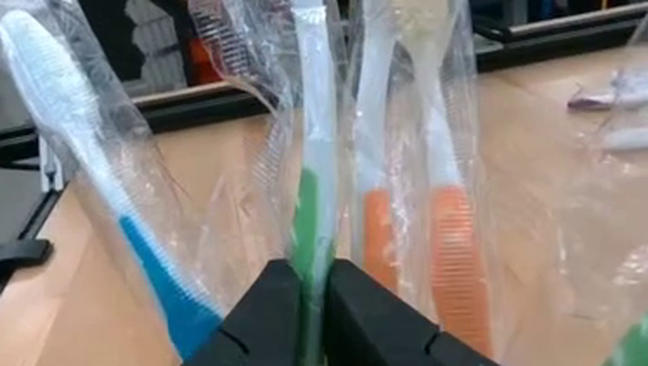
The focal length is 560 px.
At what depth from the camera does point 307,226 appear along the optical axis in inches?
3.97

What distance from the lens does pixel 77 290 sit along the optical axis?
0.308 m

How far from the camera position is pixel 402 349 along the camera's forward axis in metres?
0.070

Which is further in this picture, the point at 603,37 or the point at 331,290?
the point at 603,37

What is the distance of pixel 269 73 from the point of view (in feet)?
0.369

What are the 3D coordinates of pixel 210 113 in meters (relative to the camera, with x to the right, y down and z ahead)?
(-0.118, -0.071, 0.565)

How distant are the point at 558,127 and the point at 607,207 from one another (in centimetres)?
12.5

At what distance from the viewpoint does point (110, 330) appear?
0.271 m

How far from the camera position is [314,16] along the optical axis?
108mm

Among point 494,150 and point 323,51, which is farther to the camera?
point 494,150

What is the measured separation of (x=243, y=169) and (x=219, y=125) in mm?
131

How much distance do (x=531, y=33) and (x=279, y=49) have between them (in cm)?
59.8

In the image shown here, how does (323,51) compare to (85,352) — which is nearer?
(323,51)

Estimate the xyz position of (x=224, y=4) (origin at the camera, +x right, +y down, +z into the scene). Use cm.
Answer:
(-2.1, -3.7, 11.4)

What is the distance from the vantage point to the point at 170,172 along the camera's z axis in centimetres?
45.8

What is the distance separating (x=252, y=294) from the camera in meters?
0.086

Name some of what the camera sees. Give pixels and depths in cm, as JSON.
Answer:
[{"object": "green brush", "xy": [302, 226], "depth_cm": 10.1}]

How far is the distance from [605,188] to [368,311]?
30.5 cm
